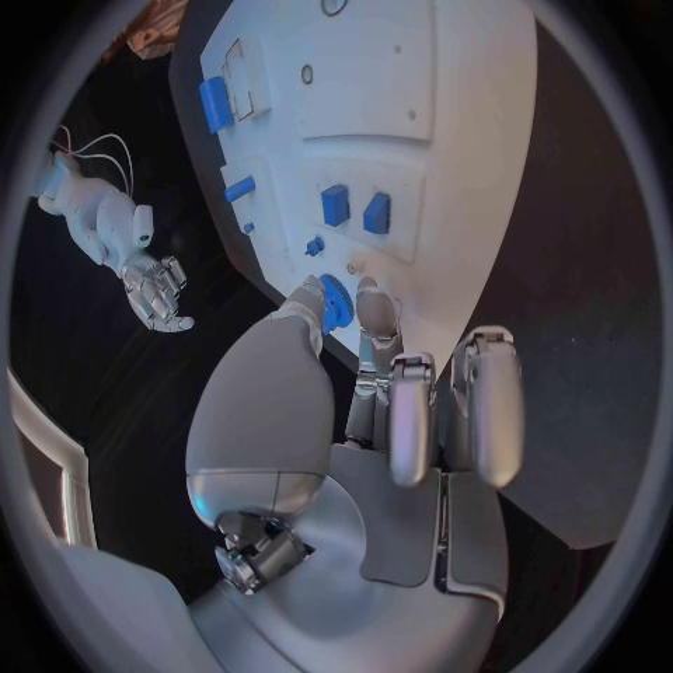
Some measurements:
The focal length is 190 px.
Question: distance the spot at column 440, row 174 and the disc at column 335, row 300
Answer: Going straight from the spot at column 440, row 174 to the disc at column 335, row 300 covers 15.3 cm.

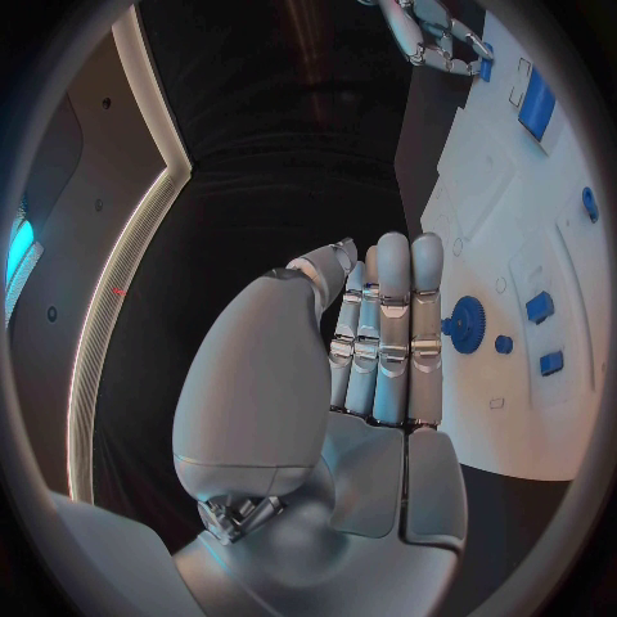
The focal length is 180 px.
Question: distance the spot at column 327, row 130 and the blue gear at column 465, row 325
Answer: Going straight from the spot at column 327, row 130 to the blue gear at column 465, row 325 covers 114.3 cm.

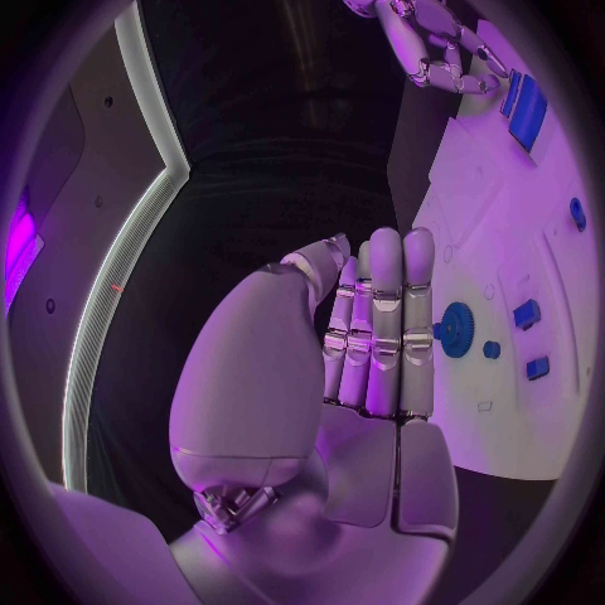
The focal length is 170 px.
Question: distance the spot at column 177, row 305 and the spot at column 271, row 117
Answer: Going straight from the spot at column 177, row 305 to the spot at column 271, row 117 covers 111.6 cm.

